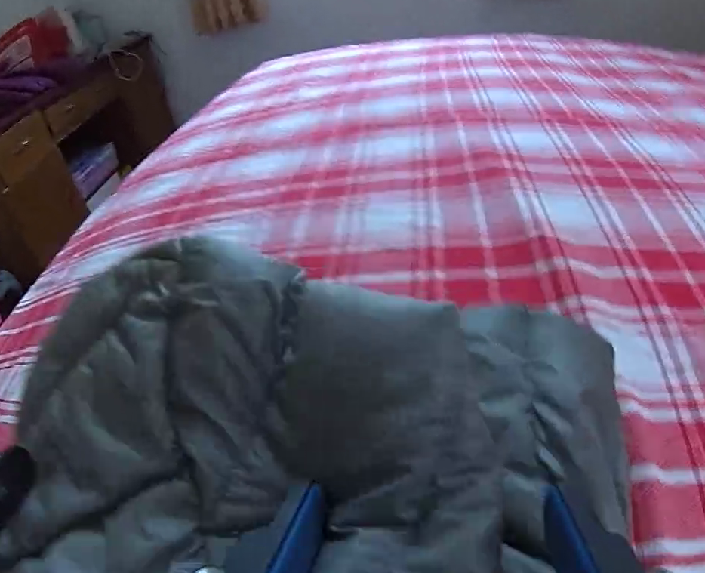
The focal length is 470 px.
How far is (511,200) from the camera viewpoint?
0.405 m

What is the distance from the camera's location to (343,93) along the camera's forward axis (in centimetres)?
78.6

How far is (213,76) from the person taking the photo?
2.049 metres

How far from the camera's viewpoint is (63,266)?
1.761 feet

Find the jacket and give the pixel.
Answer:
[368, 402]

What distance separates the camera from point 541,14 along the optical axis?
1.620m

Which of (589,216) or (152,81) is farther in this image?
(152,81)

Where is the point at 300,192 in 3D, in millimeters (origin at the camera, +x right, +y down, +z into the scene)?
(-59, -103, 499)

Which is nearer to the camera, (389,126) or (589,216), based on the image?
(589,216)

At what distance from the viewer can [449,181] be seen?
452 millimetres

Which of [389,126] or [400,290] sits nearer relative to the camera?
[400,290]

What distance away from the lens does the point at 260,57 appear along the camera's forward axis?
1.968m

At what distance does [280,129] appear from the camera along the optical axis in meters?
0.691

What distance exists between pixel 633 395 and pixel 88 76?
81.82 inches

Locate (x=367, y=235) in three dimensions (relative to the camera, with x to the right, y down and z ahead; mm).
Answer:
(13, -45, 408)

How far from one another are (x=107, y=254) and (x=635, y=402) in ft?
1.805

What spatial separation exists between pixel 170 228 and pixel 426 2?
1736 mm

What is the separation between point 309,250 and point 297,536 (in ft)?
1.090
